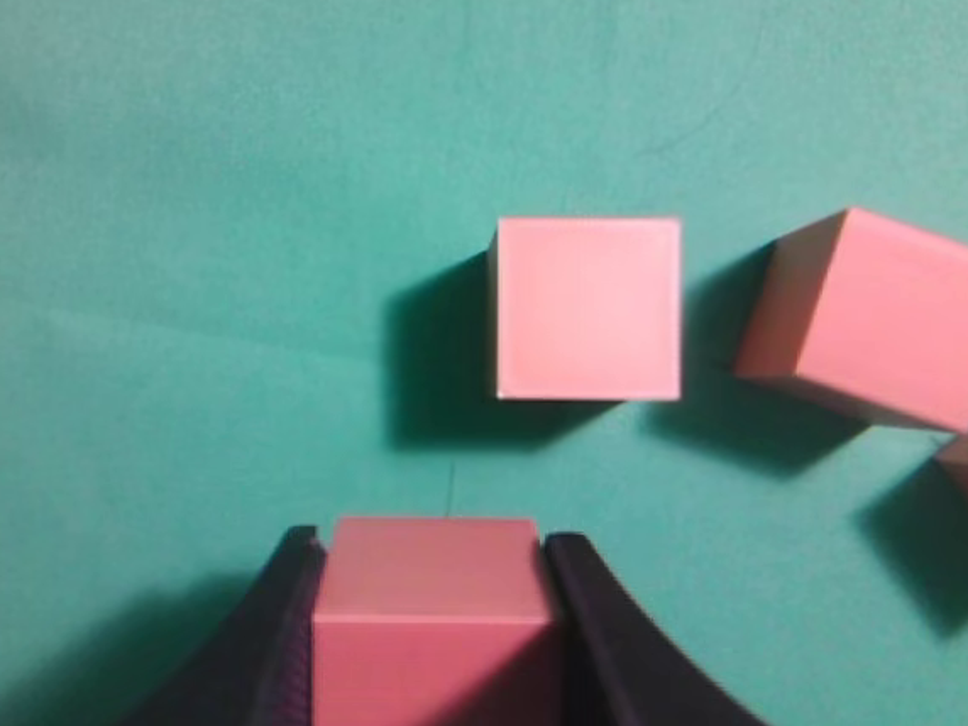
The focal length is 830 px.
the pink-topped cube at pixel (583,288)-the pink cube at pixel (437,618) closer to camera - The pink cube.
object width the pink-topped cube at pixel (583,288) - 1.2in.
